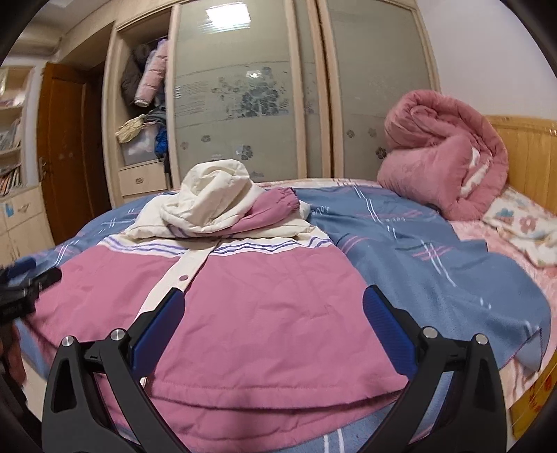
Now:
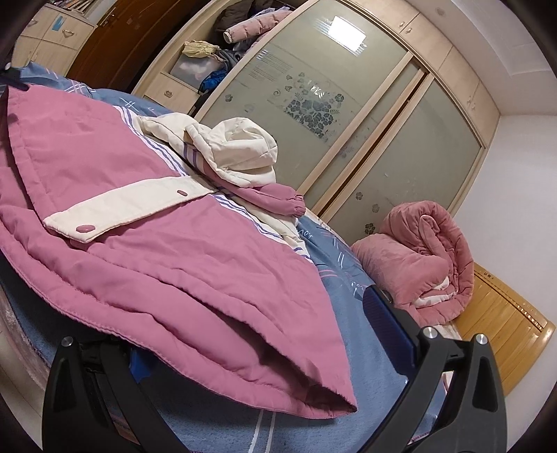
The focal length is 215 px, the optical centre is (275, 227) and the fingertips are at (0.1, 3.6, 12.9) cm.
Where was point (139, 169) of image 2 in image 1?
[143, 286]
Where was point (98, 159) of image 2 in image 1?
[111, 306]
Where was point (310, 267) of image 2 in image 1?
[329, 252]
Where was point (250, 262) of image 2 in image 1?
[264, 300]
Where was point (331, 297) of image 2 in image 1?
[362, 267]
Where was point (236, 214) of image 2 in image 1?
[239, 255]
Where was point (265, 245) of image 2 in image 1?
[275, 267]
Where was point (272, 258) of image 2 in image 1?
[284, 276]
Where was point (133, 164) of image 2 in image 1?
[136, 286]
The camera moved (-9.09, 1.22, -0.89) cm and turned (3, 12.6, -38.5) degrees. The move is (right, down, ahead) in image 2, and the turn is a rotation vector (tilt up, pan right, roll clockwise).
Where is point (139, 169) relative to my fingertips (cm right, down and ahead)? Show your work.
In image 1: (143, 286)
Lens distortion: too large to triangulate
Depth by eye ≈ 22.3 cm
Right of the camera ≈ -17.1 cm
Down from the camera ≈ -7.3 cm
Offset = (right, down, depth) − fingertips = (-17.1, -7.3, 22.3) − (0.1, 3.6, 12.9) = (-17.2, -10.9, 9.4) cm
Between the fingers? no
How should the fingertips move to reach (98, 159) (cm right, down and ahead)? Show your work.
In image 1: (111, 306)
Lens distortion: too large to triangulate
Depth by eye ≈ 16.3 cm
Right of the camera ≈ -19.0 cm
Down from the camera ≈ -7.3 cm
Offset = (right, down, depth) − fingertips = (-19.0, -7.3, 16.3) − (0.1, 3.6, 12.9) = (-19.1, -10.9, 3.4) cm
Between the fingers? no
